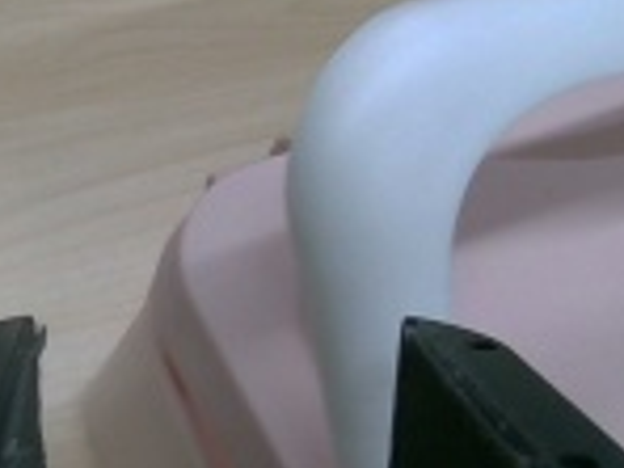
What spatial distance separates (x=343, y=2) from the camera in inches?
15.12

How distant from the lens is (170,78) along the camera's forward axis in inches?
13.59

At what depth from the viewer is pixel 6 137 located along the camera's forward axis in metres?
0.314

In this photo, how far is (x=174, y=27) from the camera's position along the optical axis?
1.156 feet

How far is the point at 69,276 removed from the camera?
30.7 centimetres

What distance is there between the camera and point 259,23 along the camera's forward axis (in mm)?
367

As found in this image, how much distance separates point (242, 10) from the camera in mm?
366

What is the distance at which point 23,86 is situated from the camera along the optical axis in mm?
322

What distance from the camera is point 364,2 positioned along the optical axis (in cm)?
38.8
